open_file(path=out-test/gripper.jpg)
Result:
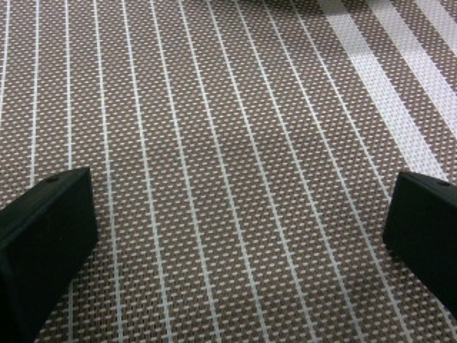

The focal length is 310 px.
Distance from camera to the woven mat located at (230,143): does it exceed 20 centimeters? no
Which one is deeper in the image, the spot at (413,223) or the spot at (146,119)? Given the spot at (146,119) and the spot at (413,223), the farther one from the lens is the spot at (146,119).
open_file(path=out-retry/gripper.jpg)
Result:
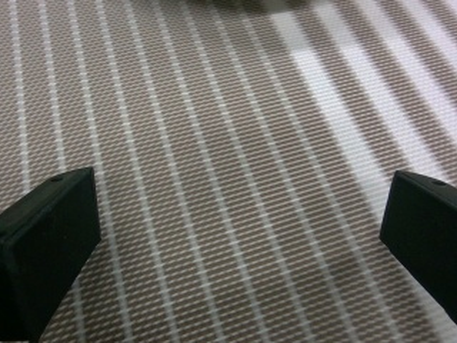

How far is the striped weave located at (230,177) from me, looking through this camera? The striped weave located at (230,177) has a depth from the camera of 11.3 centimeters.
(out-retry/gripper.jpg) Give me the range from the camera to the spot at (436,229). From where the picture was taken, the spot at (436,229) is about 7.5 centimeters away.
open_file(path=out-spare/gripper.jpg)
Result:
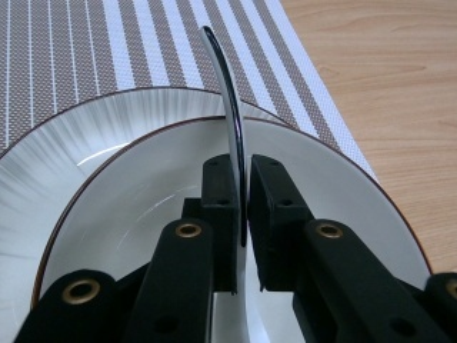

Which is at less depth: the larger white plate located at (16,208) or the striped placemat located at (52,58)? Between the larger white plate located at (16,208) and the striped placemat located at (52,58), the lens is nearest to the larger white plate.
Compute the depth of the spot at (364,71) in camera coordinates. Measured from the camera, the spot at (364,71) is 26.1 centimeters away.
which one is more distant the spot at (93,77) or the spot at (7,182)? Comparing the spot at (7,182) and the spot at (93,77), the more distant object is the spot at (93,77).
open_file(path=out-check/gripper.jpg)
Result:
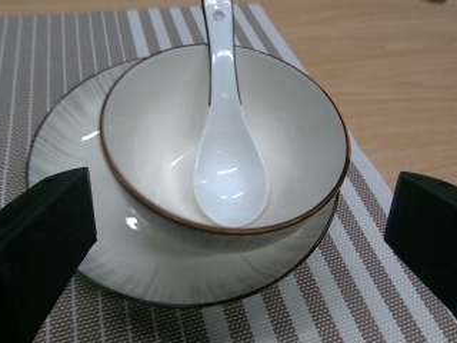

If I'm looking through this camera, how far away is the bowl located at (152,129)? The camera is separated from the bowl located at (152,129) by 17.2 centimeters.
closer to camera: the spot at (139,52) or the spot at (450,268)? Between the spot at (139,52) and the spot at (450,268), the one that comes first in depth is the spot at (450,268).
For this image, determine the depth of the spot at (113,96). Measured from the camera, the spot at (113,96) is 14.6 centimeters away.
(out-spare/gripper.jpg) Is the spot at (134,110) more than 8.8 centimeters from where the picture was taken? yes
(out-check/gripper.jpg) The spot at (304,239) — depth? Measured from the camera, the spot at (304,239) is 16.4 centimeters away.
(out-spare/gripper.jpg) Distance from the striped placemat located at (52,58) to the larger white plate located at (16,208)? As the crow flies, the larger white plate located at (16,208) to the striped placemat located at (52,58) is 11.5 centimeters.
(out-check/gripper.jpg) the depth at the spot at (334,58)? The distance between the camera and the spot at (334,58) comes out to 31.8 centimeters.
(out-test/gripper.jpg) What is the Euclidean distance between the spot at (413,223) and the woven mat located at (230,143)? The Euclidean distance from the spot at (413,223) to the woven mat located at (230,143) measures 6.0 centimeters.
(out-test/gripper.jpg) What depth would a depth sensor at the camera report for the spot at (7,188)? The distance between the camera and the spot at (7,188) comes out to 9.8 centimeters.
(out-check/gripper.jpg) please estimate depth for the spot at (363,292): By my estimate, the spot at (363,292) is 18.1 centimeters from the camera.
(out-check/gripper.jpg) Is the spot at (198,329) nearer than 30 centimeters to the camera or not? yes
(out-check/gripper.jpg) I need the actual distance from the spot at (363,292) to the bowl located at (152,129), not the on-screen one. Taking depth into account, the spot at (363,292) and the bowl located at (152,129) are 15.2 centimeters apart.
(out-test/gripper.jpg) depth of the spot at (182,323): By my estimate, the spot at (182,323) is 8.5 centimeters from the camera.
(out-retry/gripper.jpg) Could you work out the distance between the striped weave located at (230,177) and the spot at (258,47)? The distance from the striped weave located at (230,177) to the spot at (258,47) is 6.5 centimeters.
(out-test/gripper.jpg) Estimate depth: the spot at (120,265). The spot at (120,265) appears at a camera distance of 9.0 centimeters.
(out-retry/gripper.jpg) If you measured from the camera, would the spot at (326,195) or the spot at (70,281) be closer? Between the spot at (70,281) and the spot at (326,195), the nearer to the camera turns out to be the spot at (70,281).
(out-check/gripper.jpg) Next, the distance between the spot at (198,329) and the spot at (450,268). The distance of the spot at (198,329) from the spot at (450,268) is about 12.2 centimeters.
